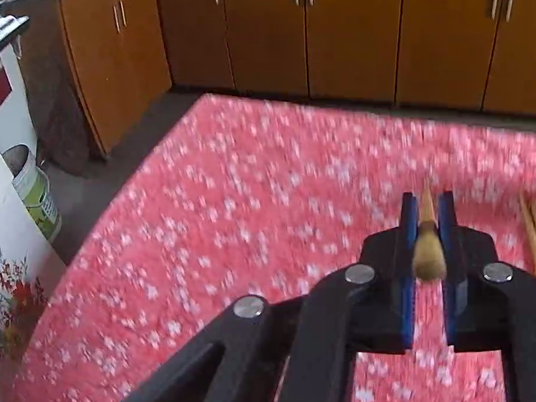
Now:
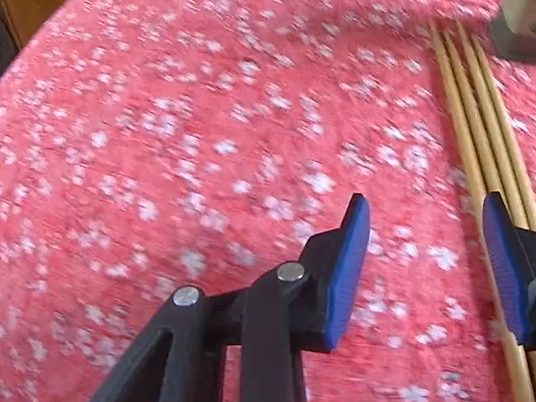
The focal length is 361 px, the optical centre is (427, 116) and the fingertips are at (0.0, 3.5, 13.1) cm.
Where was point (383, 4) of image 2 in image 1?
[481, 179]
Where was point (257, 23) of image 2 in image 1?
[379, 197]
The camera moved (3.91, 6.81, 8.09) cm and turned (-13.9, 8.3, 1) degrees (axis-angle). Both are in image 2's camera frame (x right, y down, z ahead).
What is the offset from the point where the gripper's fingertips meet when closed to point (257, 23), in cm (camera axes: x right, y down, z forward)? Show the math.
Same point in image 1: (379, 197)
Lens distortion: too large to triangulate
Depth by eye ≈ 25.1 cm
Right of the camera ≈ -13.2 cm
Down from the camera ≈ -7.2 cm
Offset = (right, down, depth) - fingertips = (-13.2, -7.2, 25.1) - (0.0, 3.5, 13.1) = (-13.2, -10.7, 12.0) cm
Between the fingers? no
